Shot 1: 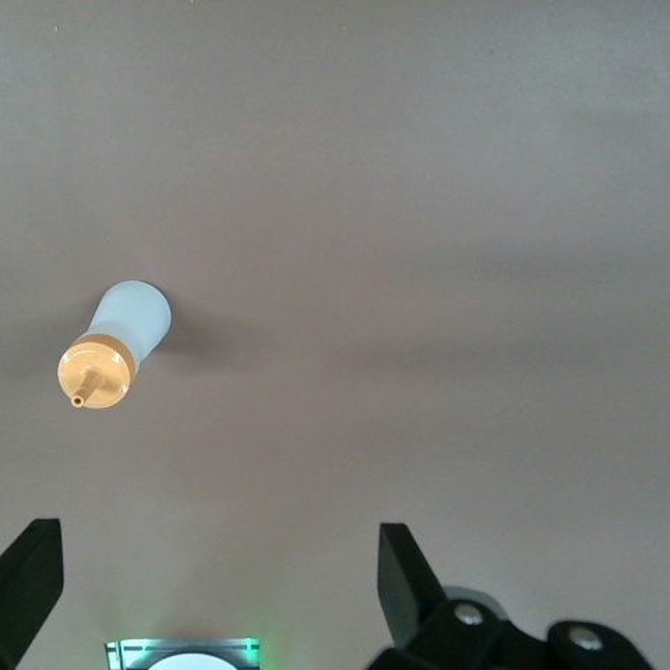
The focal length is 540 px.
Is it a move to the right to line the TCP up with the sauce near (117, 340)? no
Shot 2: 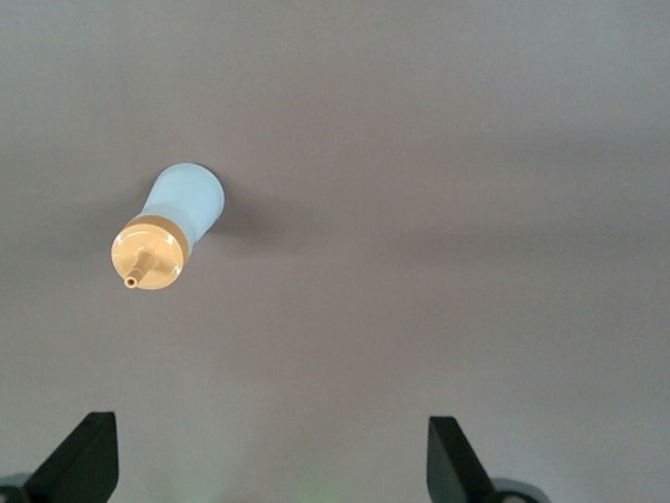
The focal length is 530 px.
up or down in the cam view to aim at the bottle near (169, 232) up
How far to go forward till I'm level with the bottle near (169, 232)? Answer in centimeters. 22.8 cm
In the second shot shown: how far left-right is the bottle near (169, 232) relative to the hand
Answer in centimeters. left by 9.1 cm
